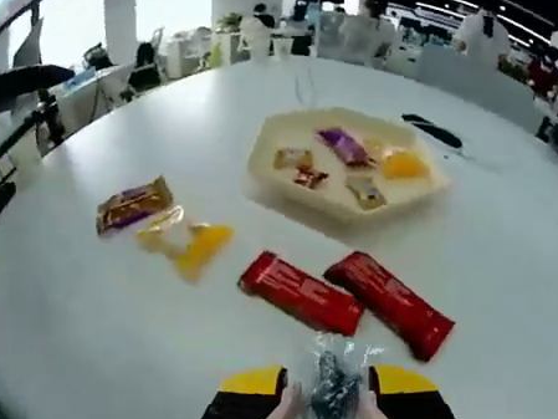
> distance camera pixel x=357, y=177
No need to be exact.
25 cm
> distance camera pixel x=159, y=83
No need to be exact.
196 cm
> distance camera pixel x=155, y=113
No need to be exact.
47 cm
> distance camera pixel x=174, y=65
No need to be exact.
381 cm
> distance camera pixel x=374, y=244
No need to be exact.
20 cm
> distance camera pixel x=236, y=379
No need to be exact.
8 cm
